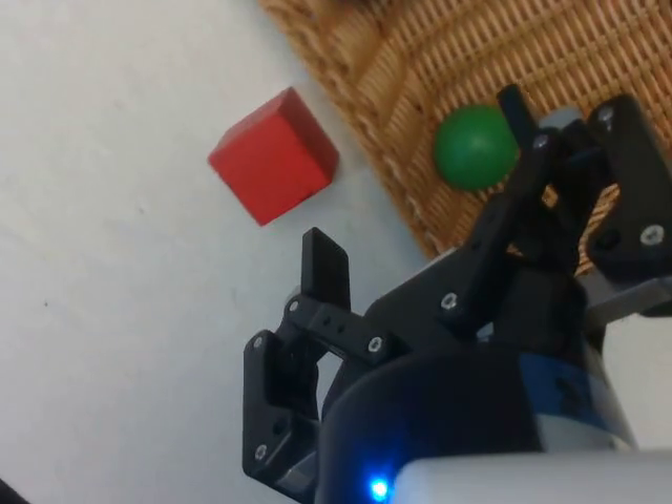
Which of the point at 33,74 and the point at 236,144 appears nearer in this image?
the point at 236,144

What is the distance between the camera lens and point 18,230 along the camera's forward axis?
1.417 feet

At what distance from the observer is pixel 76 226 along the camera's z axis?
426 mm

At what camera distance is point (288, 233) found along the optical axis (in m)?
0.414

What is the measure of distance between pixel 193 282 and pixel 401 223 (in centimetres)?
15.0

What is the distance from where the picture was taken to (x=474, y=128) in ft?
1.089

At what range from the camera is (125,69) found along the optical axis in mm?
370

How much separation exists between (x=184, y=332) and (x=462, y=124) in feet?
0.820

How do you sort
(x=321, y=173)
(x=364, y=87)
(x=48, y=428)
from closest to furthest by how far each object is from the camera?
1. (x=364, y=87)
2. (x=321, y=173)
3. (x=48, y=428)

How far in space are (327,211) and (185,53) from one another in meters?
0.124

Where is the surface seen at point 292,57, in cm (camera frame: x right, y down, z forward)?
(-2.5, -11.5, 35.7)

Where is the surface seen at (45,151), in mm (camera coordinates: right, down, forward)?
(-182, -69, 401)

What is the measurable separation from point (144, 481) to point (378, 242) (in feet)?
1.014

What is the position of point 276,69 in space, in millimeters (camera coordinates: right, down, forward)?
(-35, -109, 361)

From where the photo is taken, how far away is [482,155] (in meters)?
0.333

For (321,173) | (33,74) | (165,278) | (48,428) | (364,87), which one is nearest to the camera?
(364,87)

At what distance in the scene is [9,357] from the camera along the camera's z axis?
0.492 meters

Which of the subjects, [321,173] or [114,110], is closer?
[321,173]

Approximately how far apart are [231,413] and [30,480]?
8.22 inches

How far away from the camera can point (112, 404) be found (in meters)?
0.507

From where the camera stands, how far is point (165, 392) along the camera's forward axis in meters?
0.495

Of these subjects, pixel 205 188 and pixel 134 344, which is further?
pixel 134 344

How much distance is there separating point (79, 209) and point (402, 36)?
0.235 metres
